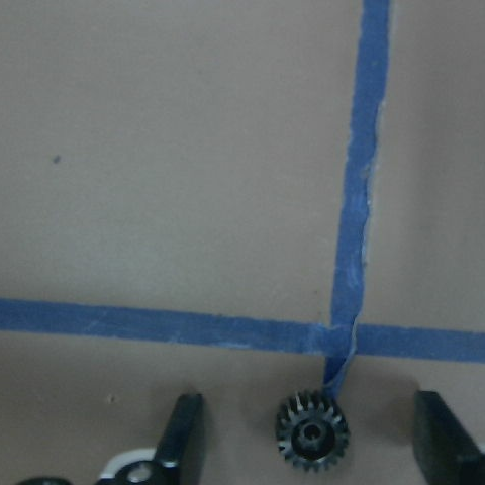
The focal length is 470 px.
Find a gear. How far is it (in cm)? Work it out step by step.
Pixel: (312, 433)
Endpoints: (276, 431), (348, 431)
Apparent size = 348 − 276 = 72 px
Physical size ≈ 2.2 cm
Distance = focal length × physical size / apparent size = 470 × 2.2 / 72 = 14.4 cm
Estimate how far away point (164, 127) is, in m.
0.14
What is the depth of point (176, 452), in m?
0.12
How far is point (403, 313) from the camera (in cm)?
14.9
